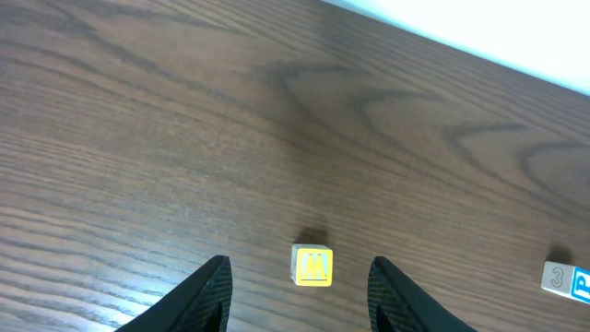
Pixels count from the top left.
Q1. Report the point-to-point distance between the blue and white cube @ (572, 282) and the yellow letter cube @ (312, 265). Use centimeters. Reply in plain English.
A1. The distance of the blue and white cube @ (572, 282) from the yellow letter cube @ (312, 265) is about 26.4 cm.

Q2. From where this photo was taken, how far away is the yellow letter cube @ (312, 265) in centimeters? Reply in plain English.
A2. The camera sees the yellow letter cube @ (312, 265) at a depth of 24.7 cm.

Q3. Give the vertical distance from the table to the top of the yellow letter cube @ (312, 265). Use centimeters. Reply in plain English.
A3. Measured up from the table, the highest point of the yellow letter cube @ (312, 265) is at 3.1 cm.

